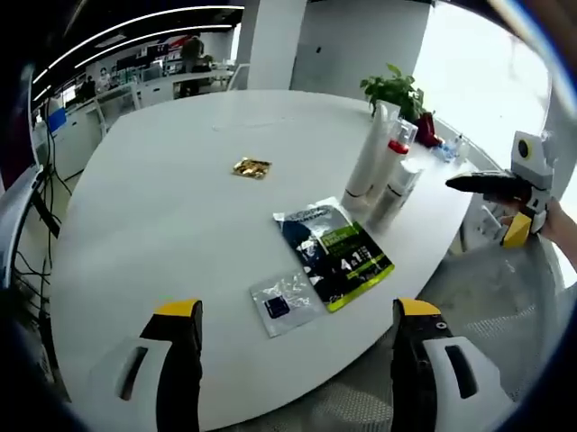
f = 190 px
Prompt: Can you tell if the small gold packet at pixel (251,167) is more than 700 millimetres away from the camera? Reply YES or NO.
Response: NO

Prompt: How far from the camera would you say the dark sachet at pixel (333,253) is? Reply in plain English.
Response: The dark sachet at pixel (333,253) sits about 251 millimetres away.

Prompt: How far is the spot at (328,64) from me, looking through this camera? Reply in plain English.
Response: Its depth is about 2361 millimetres.

Prompt: What's the z-distance of the spot at (311,215) from the camera? Reply in plain English.
Response: It's roughly 294 millimetres from the lens.

